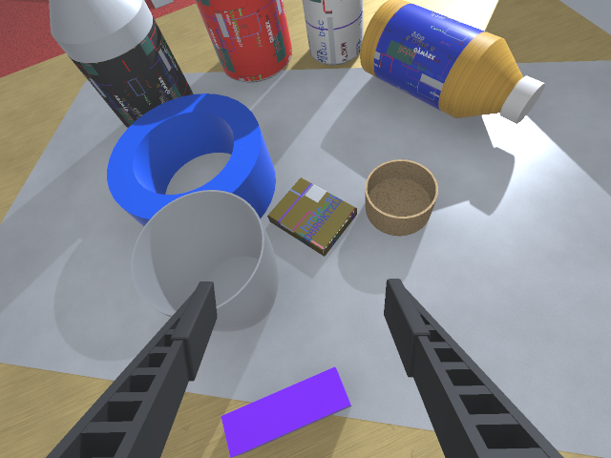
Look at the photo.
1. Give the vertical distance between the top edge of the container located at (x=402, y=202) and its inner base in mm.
roughly 20 mm
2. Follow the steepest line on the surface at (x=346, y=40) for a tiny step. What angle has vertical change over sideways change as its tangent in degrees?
roughly 90°
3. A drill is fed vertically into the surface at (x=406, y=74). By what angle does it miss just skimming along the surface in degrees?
roughly 7°
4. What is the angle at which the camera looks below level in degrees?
roughly 61°
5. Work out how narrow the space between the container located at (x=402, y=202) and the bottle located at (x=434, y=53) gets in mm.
roughly 58 mm
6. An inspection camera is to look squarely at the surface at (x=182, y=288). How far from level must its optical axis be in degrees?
roughly 10°
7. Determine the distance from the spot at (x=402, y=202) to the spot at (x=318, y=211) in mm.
roughly 61 mm
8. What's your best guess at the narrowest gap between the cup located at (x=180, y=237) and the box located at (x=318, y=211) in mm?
roughly 26 mm
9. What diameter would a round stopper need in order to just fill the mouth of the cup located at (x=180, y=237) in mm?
roughly 70 mm
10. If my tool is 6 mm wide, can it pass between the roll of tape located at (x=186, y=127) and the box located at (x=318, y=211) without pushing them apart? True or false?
true
